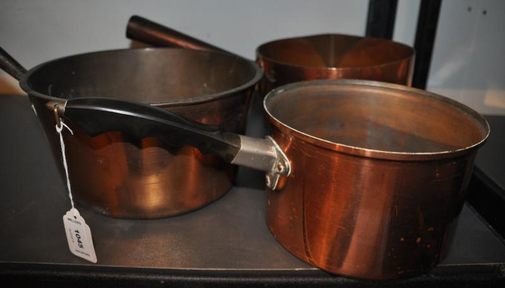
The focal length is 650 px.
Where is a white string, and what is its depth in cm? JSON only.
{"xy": [65, 159], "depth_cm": 50.7}
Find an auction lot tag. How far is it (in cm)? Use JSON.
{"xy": [79, 236], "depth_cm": 51.1}
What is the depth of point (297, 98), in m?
0.56
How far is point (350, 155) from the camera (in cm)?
44.6
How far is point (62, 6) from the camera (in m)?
0.76
